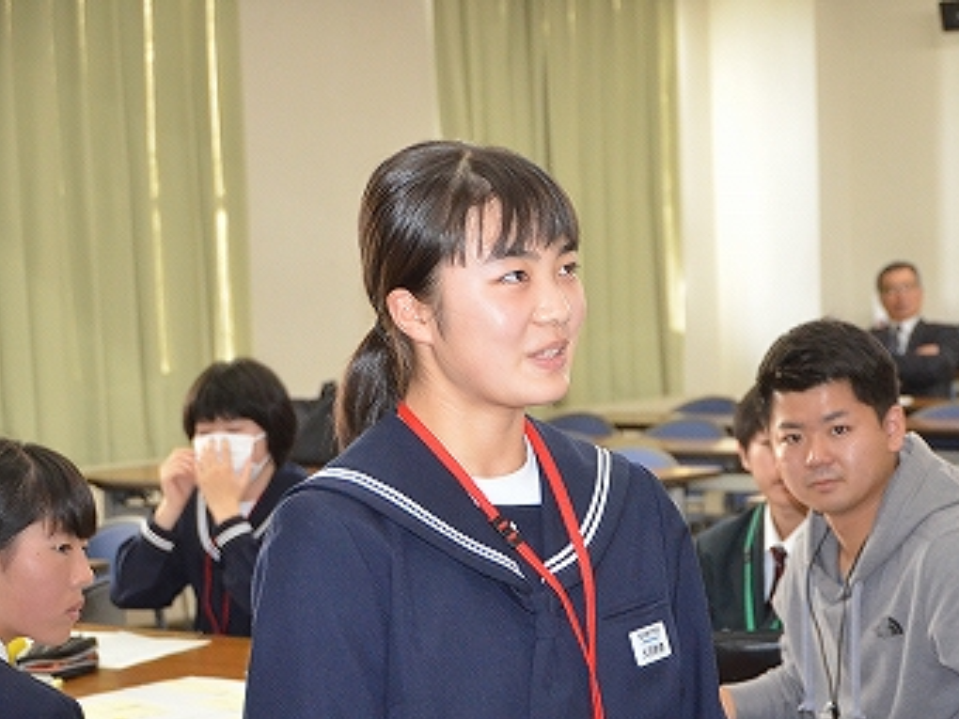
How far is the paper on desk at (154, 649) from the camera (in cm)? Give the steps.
Opposite edges: (97, 643), (208, 643)
Actual size ≈ 21.6 cm
Size in pixels = 208 − 97 = 111 px
Focal length ≈ 1860 px
Distance = focal length × actual size ÷ size in pixels = 1860 × 21.6 ÷ 111 = 361.9 cm
